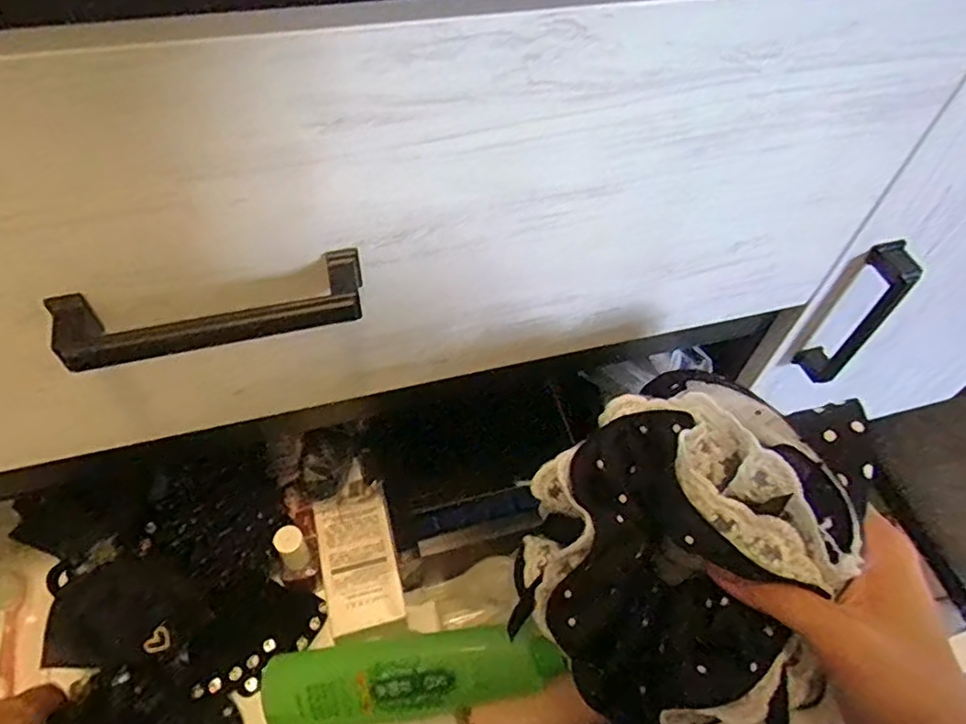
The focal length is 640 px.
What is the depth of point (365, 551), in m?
0.426
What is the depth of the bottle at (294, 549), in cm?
41.7
